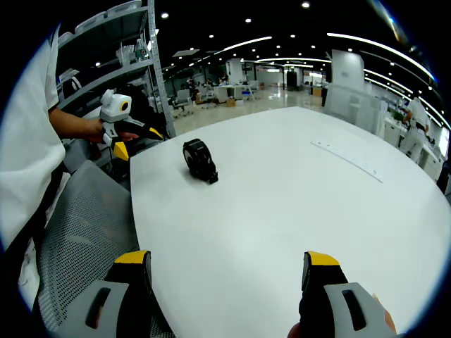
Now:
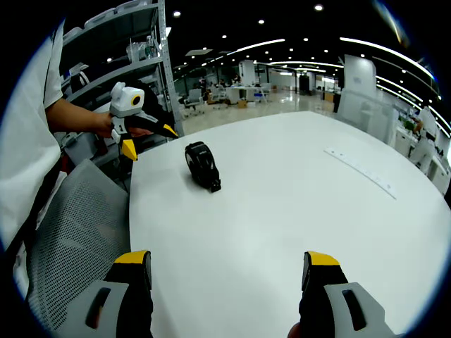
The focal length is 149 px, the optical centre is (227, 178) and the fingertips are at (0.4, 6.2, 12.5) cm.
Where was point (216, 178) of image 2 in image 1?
[213, 171]
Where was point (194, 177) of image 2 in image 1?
[192, 171]
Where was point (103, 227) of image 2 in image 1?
[108, 223]
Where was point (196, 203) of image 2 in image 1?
[194, 197]
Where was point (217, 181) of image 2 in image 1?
[214, 173]
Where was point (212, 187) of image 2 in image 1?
[210, 179]
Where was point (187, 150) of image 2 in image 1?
[185, 147]
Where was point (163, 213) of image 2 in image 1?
[162, 207]
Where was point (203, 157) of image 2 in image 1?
[201, 152]
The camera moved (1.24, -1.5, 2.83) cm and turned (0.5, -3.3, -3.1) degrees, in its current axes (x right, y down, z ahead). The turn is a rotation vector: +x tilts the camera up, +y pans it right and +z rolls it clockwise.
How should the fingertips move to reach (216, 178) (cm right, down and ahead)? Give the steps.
In image 1: (213, 171)
Lens distortion: small
Corrected for the turn = (213, 171) rotated by (-0.5, 3.3, 3.1) degrees = (222, 172)
Disparity in x = 222 - 216 = 6 px, too small to triangulate
Estimated depth ≈ 31.0 cm
Right of the camera = (x - centre x) * depth / focal length = (216 - 227) * 31.0 / 149 = -2.3 cm
Down from the camera = (y - centre y) * depth / focal length = (178 - 178) * 31.0 / 149 = 0.0 cm
Offset = (right, down, depth) - fingertips = (-2.3, 0.0, 31.0) - (0.4, 6.2, 12.5) = (-2.7, -6.2, 18.5) cm
Between the fingers? no
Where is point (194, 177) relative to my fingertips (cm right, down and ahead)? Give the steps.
In image 1: (192, 171)
Lens distortion: small
Corrected for the turn = (192, 171) rotated by (-0.5, 3.3, 3.1) degrees = (201, 171)
Disparity in x = 201 - 194 = 7 px, too small to triangulate
Estimated depth ≈ 33.5 cm
Right of the camera ≈ -7.6 cm
Down from the camera ≈ -0.4 cm
Offset = (right, down, depth) - fingertips = (-7.6, -0.4, 33.5) - (0.4, 6.2, 12.5) = (-8.0, -6.6, 21.0) cm
Between the fingers? no
